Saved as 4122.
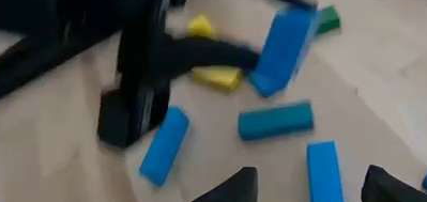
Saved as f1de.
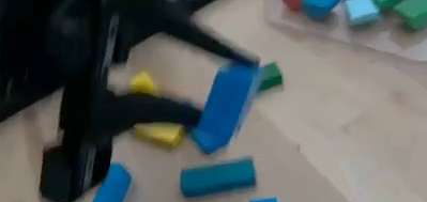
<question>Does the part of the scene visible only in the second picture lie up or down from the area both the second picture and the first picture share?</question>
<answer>up</answer>
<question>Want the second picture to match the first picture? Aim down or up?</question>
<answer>down</answer>
